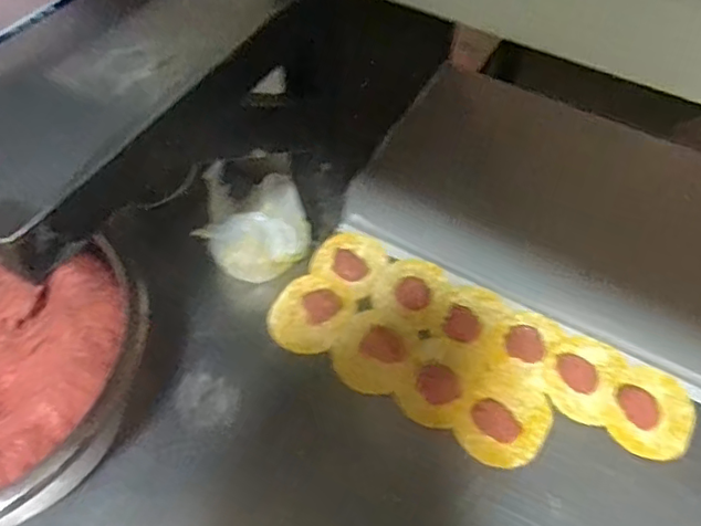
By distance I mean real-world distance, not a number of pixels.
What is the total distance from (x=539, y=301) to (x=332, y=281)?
0.324m

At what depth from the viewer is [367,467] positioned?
54.3 cm

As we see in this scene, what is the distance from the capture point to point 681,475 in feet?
1.762

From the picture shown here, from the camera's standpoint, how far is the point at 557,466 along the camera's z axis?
1.769 ft

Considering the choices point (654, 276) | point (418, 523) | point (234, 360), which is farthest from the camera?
point (654, 276)

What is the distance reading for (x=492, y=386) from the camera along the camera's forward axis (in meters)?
0.577

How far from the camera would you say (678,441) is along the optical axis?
552 millimetres

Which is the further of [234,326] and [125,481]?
[234,326]

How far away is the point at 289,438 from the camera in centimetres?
55.6

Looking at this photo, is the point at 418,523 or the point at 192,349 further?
the point at 192,349

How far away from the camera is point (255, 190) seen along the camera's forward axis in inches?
24.36

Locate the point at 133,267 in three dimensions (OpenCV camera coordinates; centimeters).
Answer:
(-17.2, 0.4, 50.4)

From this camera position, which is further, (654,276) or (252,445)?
(654,276)

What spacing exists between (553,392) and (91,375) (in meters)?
0.389

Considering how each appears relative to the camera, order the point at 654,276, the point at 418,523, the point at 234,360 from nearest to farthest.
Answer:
the point at 418,523, the point at 234,360, the point at 654,276

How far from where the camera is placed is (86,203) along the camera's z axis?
1.106 feet

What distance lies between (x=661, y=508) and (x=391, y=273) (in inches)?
12.28

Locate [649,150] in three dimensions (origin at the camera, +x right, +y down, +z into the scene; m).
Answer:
(0.380, -0.143, 0.809)

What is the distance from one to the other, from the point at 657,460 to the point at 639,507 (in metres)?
0.047

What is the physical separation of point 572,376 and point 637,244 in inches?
12.66

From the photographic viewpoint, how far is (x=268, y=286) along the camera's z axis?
631 millimetres

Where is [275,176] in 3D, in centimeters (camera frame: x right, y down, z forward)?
(-7.2, -8.4, 61.3)

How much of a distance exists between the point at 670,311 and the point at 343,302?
1.492ft
